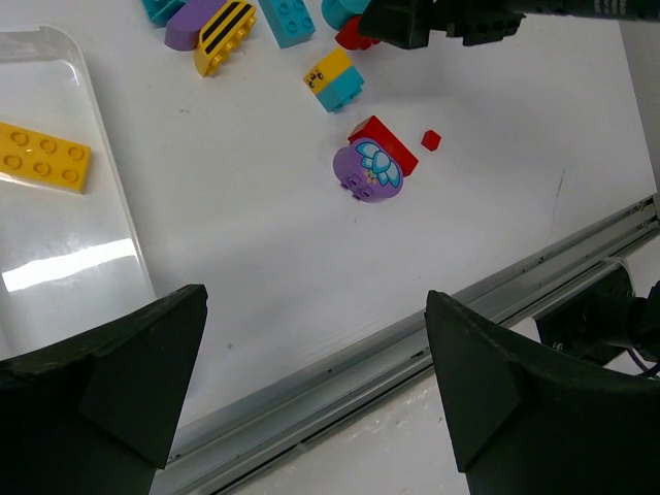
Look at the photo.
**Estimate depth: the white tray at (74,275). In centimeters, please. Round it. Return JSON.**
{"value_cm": 28}

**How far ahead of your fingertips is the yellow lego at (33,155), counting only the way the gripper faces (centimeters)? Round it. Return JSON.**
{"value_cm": 13}

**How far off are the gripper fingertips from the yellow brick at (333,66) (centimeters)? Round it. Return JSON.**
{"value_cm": 27}

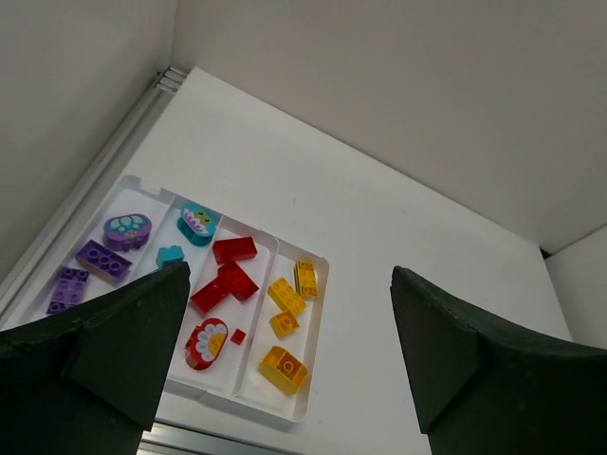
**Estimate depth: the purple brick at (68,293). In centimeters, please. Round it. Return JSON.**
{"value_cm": 45}

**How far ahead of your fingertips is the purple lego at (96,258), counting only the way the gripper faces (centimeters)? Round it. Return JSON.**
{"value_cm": 19}

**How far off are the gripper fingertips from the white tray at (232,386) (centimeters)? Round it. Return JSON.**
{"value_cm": 40}

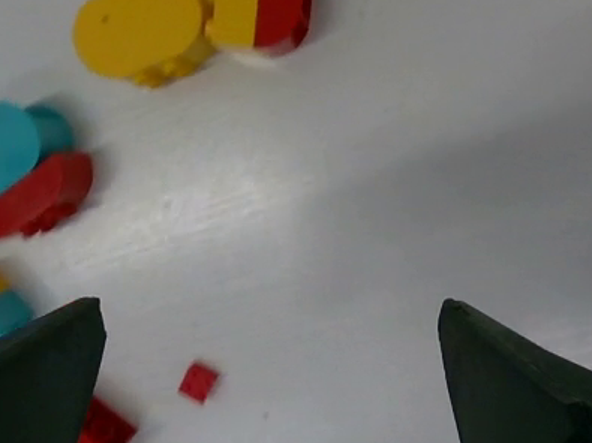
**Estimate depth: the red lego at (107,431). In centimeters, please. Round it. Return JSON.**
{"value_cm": 32}

